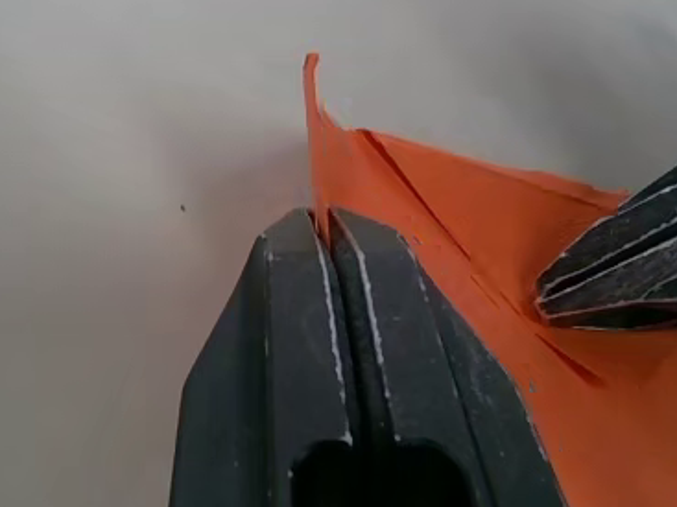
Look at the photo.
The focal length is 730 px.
(1) Determine whether the surface at <476, 85> is located at a distance greater than 0.24 m from the camera.
Solution: nope
(2) Determine whether the surface at <593, 131> is located at a distance greater than 0.088 m from the camera.
Solution: yep
(3) Determine whether the surface at <323, 218> is located at a distance greater than 0.2 m from the camera.
Solution: nope
(4) Determine whether the surface at <286, 314> is located at a distance greater than 0.04 m from the camera.
Solution: yep
(5) Determine whether the surface at <639, 212> is located at a distance greater than 0.06 m from the camera.
Solution: yep
(6) Determine whether the surface at <576, 94> is located at a distance greater than 0.4 m from the camera.
Solution: nope
(7) Taking depth into account, what's the distance between the surface at <449, 353> and the surface at <576, 94>? (Unit: m)
Solution: 0.124
(8) distance from camera to the surface at <449, 353>? (Unit: m)
Solution: 0.069
